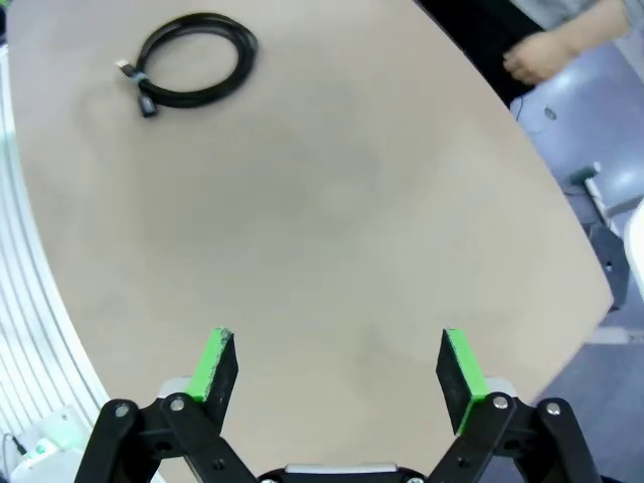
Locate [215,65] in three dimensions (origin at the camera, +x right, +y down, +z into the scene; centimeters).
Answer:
(-13.0, -22.4, 39.1)

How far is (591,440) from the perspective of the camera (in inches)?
48.20

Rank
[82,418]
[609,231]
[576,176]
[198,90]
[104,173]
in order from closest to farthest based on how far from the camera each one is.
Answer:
[104,173] → [198,90] → [82,418] → [609,231] → [576,176]

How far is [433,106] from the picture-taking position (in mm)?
415

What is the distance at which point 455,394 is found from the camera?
114 millimetres

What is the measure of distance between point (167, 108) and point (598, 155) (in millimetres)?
2064

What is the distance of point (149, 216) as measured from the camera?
35.0 centimetres

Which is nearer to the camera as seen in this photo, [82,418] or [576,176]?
[82,418]

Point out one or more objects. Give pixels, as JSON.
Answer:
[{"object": "cable", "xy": [197, 61]}]

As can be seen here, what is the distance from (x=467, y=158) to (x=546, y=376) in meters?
0.288

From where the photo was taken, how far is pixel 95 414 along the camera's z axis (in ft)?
1.391

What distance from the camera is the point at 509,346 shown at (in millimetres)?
371

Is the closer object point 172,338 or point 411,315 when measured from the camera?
point 172,338

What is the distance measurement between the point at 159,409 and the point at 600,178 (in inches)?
82.65

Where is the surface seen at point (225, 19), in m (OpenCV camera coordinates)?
(-0.124, -0.295, 0.390)

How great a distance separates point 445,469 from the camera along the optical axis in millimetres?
71

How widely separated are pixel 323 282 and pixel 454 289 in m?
0.143

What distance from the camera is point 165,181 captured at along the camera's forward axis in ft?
1.177
